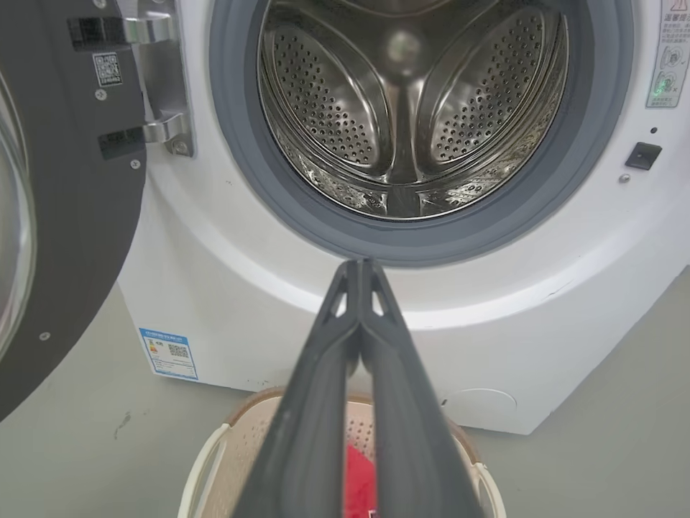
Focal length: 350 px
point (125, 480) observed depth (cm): 48
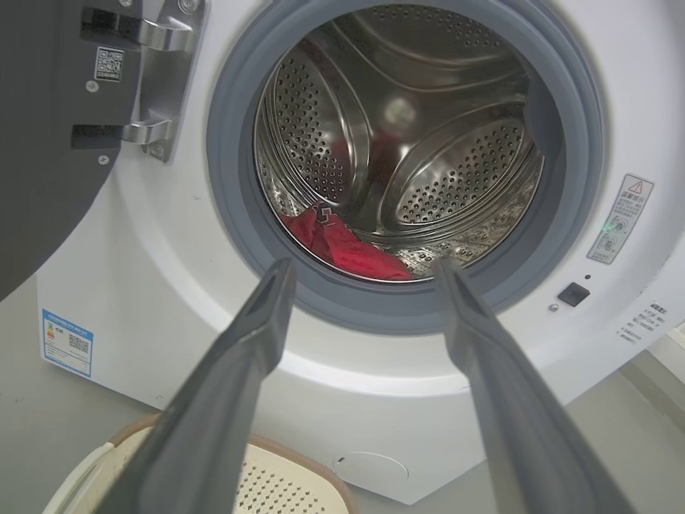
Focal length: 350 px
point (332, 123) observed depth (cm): 68
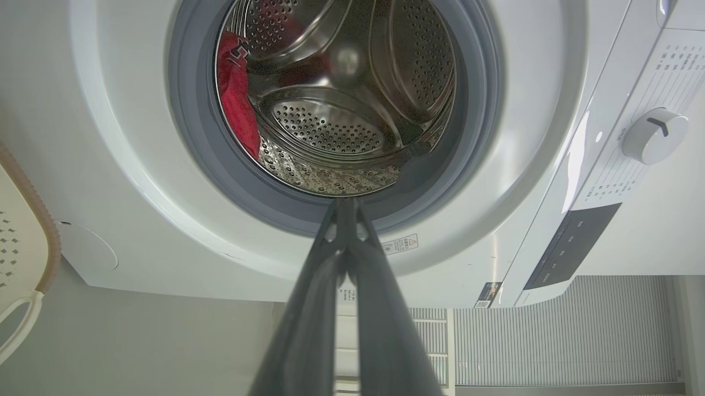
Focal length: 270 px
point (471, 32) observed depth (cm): 23
